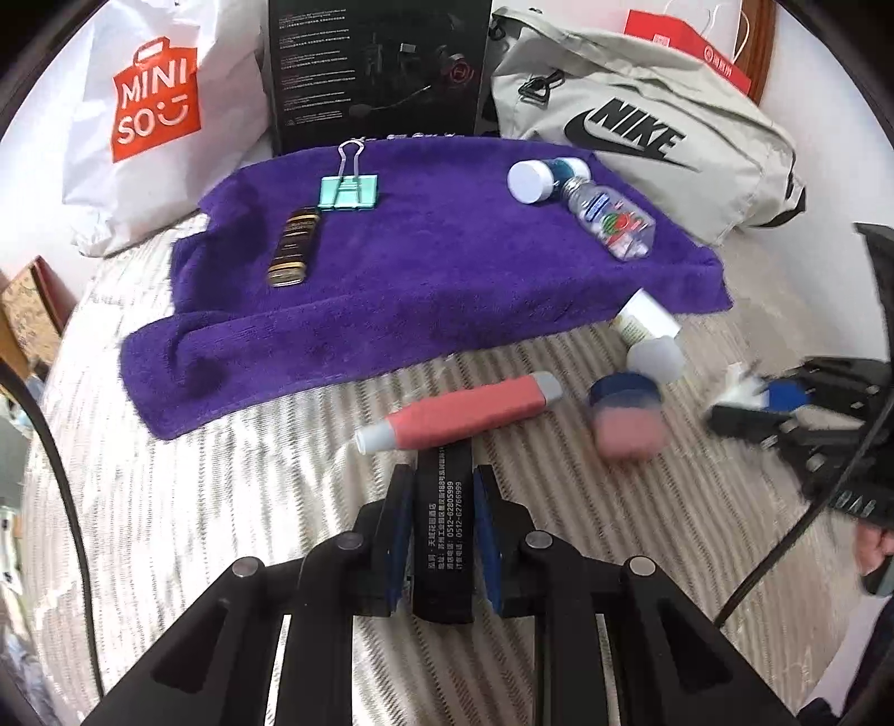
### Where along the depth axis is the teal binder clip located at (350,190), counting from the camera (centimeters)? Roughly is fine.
21 cm

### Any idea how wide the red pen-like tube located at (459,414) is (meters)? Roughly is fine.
0.02 m

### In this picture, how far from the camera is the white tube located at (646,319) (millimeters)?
152 mm

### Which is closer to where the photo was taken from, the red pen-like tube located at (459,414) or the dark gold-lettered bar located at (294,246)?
The red pen-like tube

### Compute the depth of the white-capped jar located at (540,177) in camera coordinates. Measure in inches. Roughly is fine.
9 in

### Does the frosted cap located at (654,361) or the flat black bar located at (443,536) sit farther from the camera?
The frosted cap

